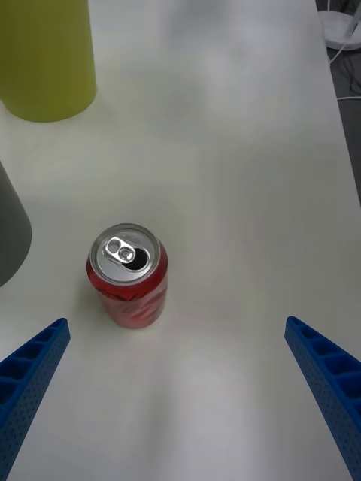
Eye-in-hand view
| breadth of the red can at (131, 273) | 63 mm. |
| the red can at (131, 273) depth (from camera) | 228 mm. |
